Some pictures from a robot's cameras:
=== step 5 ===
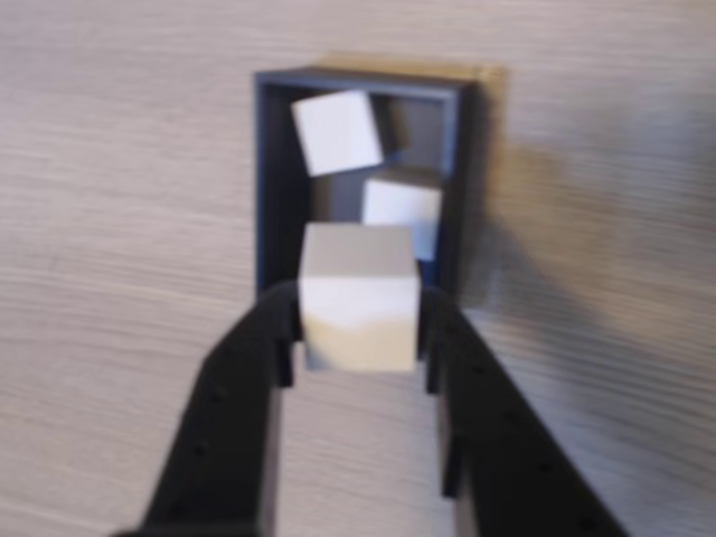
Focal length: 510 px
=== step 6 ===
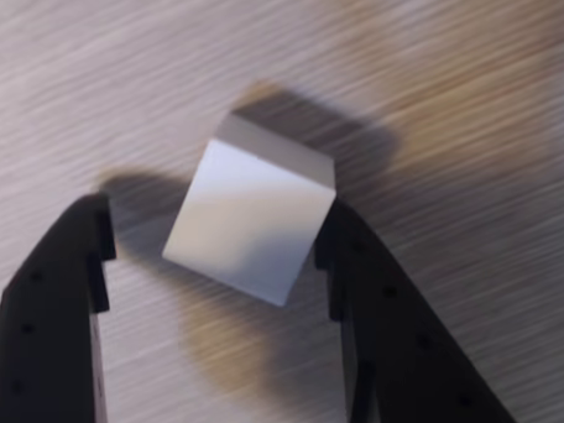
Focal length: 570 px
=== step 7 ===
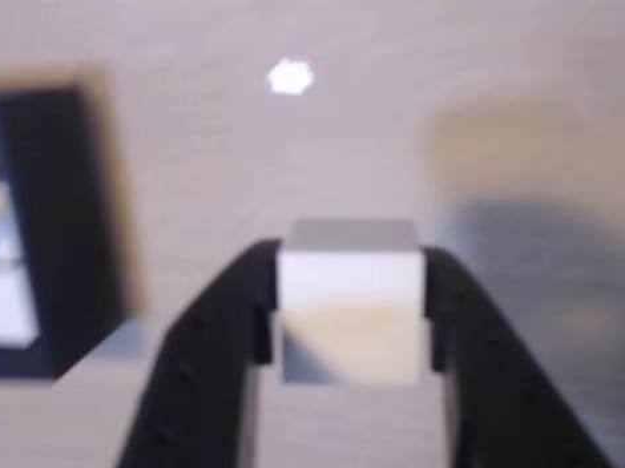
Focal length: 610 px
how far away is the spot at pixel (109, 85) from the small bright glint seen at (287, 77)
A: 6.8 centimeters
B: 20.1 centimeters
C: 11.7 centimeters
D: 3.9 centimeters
A

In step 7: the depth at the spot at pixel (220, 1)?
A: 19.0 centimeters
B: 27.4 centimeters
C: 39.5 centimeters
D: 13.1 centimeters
A

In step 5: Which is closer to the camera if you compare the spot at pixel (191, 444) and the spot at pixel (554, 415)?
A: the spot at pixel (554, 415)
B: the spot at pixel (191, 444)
B

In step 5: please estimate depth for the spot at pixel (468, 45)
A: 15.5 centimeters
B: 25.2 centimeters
A

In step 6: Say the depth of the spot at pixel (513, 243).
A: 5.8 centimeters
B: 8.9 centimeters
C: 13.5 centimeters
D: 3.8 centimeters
C

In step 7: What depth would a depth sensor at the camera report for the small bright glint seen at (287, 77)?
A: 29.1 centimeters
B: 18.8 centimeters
B

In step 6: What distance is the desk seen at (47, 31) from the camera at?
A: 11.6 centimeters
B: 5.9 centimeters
A

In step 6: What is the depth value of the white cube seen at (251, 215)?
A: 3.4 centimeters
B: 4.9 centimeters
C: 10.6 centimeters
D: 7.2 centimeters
C

